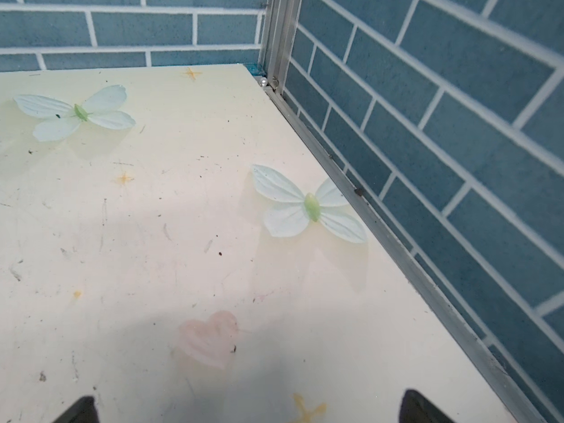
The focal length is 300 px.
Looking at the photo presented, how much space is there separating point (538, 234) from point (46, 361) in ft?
1.054

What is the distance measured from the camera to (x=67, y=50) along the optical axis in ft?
1.129

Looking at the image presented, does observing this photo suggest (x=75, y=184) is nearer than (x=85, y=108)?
Yes

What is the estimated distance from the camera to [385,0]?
311 millimetres

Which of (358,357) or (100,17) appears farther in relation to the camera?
(100,17)

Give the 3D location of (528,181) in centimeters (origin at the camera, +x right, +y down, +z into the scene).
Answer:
(16.7, -1.9, 23.7)

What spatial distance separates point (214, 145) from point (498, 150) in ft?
0.765

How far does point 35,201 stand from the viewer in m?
0.209

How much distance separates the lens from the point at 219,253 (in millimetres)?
220

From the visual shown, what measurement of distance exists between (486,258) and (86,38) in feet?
1.534

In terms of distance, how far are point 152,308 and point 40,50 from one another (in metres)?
0.345

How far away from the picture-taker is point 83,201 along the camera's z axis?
0.721ft

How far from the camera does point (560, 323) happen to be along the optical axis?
0.233 m

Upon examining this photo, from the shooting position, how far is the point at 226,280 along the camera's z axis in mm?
207

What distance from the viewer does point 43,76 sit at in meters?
0.316

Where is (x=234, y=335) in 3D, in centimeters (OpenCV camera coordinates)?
(-3.0, 7.2, 18.3)

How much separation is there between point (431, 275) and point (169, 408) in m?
0.268

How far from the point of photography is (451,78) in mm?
272

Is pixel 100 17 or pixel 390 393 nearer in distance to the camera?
pixel 390 393

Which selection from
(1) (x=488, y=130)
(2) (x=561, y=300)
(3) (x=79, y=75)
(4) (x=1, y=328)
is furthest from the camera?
(3) (x=79, y=75)

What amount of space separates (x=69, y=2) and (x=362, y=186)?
0.384 metres

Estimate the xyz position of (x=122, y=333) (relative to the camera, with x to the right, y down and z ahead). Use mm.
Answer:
(-94, 68, 165)

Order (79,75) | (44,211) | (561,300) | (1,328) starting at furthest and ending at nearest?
(79,75) > (561,300) > (44,211) > (1,328)
